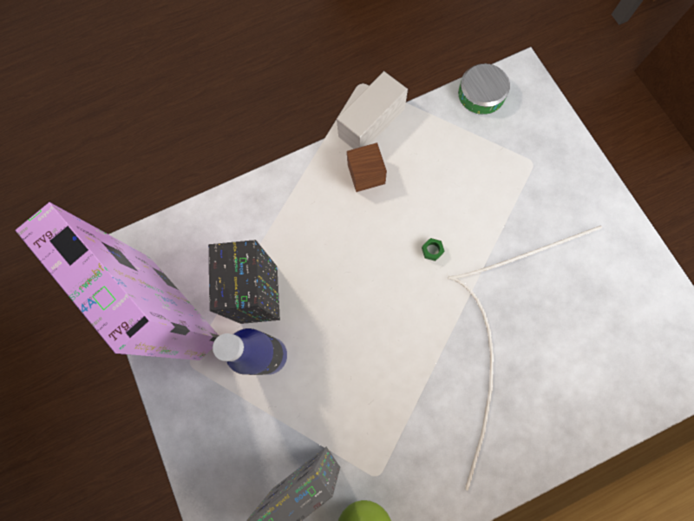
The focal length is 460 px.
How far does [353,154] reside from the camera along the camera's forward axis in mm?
751

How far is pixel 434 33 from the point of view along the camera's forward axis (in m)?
1.936

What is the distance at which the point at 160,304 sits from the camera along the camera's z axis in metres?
0.585

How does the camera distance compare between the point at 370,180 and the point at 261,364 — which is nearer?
the point at 261,364

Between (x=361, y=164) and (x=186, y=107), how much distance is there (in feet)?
4.663

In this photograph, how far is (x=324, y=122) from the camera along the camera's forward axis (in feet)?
6.078

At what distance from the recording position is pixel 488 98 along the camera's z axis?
78.8cm

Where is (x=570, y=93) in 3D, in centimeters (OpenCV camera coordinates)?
(90.2, -67.5, 184.3)

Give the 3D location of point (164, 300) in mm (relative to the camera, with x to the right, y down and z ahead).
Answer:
(-246, 54, 616)

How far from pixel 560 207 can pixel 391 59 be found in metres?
1.378

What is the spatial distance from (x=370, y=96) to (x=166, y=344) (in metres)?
0.503

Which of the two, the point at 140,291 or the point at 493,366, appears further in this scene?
the point at 493,366

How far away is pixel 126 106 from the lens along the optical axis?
6.254 ft

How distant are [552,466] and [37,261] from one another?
186.6 centimetres

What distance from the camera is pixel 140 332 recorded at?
1.618 ft

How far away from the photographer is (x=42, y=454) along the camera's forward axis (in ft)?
5.191

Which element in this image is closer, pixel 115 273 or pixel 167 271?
pixel 115 273
